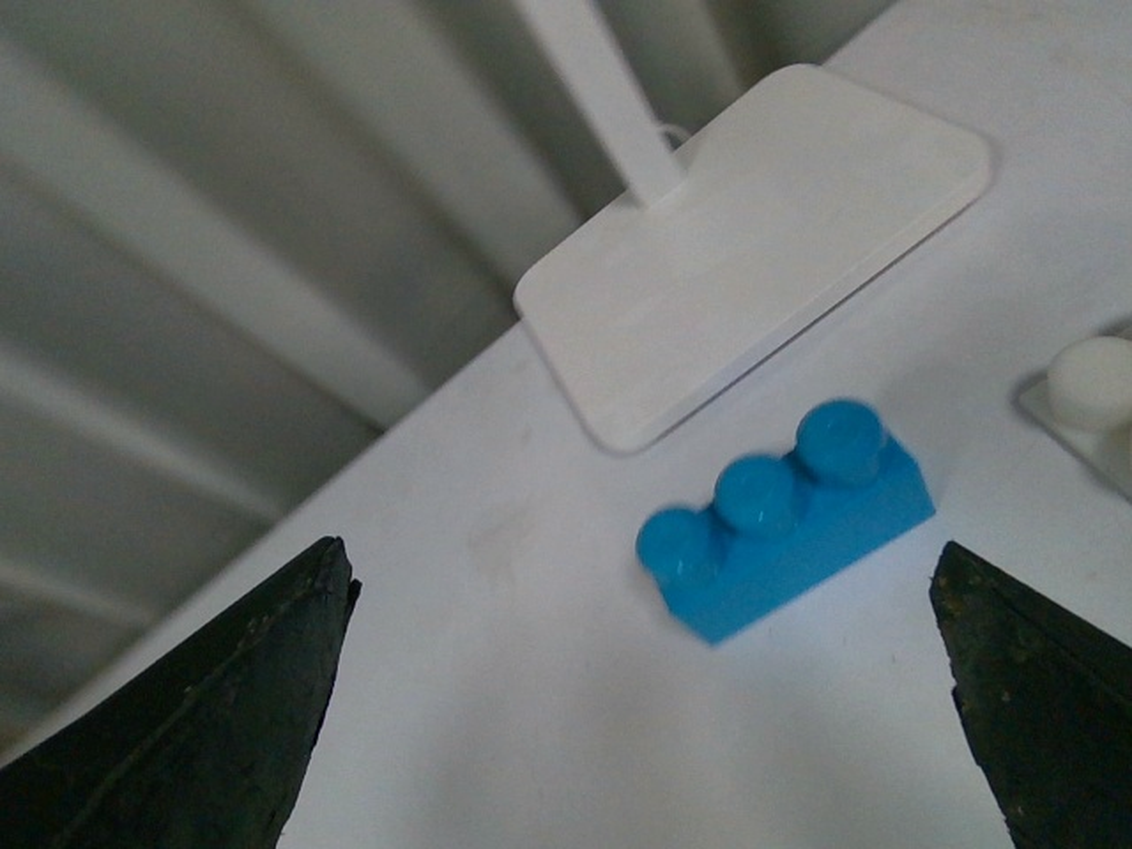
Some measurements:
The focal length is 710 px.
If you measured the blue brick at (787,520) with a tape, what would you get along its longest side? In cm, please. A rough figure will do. 10 centimetres.
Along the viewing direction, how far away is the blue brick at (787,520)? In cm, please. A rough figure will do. 23 centimetres.
